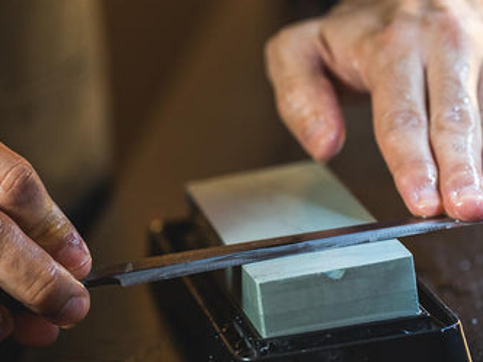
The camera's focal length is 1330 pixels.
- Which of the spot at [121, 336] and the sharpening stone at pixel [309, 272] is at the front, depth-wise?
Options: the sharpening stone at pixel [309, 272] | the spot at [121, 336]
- the sharpening stone at pixel [309, 272]
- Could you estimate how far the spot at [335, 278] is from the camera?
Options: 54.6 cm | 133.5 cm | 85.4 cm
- 54.6 cm
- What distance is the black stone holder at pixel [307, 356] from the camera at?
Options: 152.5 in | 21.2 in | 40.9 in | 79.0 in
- 21.2 in
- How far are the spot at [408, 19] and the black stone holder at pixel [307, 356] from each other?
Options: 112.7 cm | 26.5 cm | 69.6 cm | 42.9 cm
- 26.5 cm
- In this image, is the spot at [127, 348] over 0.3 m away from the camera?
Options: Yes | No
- Yes
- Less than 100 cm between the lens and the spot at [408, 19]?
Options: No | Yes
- Yes
